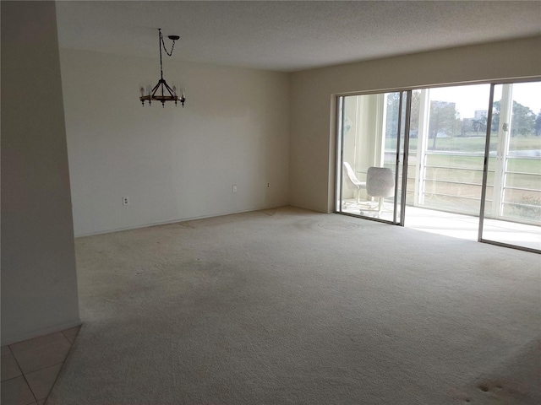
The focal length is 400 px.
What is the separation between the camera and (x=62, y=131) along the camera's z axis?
2.78 metres

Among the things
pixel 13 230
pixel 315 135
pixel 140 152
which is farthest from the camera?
pixel 315 135

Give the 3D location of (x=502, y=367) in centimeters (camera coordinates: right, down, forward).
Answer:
(143, 102, 246)

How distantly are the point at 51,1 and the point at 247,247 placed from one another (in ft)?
10.5

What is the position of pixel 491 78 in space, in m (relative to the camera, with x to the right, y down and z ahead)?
(2.57, -1.45, 4.63)

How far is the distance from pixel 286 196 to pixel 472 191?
10.6 ft

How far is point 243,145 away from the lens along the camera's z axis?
22.2 ft

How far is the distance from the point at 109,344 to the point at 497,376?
248 cm

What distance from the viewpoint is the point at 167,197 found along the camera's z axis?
6.08 m

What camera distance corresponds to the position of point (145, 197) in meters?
5.86

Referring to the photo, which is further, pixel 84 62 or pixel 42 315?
pixel 84 62

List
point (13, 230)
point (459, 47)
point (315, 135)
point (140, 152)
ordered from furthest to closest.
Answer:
1. point (315, 135)
2. point (140, 152)
3. point (459, 47)
4. point (13, 230)

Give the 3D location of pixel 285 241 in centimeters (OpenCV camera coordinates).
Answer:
(19, 51, 517)

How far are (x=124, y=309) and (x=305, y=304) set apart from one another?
58.8 inches

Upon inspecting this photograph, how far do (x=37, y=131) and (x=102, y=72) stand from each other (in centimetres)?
291

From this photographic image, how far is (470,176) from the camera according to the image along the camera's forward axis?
6707 mm

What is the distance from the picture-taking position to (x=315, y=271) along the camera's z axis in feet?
13.5

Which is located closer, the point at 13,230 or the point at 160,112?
the point at 13,230

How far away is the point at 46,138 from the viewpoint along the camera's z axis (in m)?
2.72

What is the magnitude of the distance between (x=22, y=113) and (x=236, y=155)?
424cm

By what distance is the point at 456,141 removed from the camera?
6.71 metres

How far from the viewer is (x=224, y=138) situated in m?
6.53

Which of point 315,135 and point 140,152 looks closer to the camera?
point 140,152
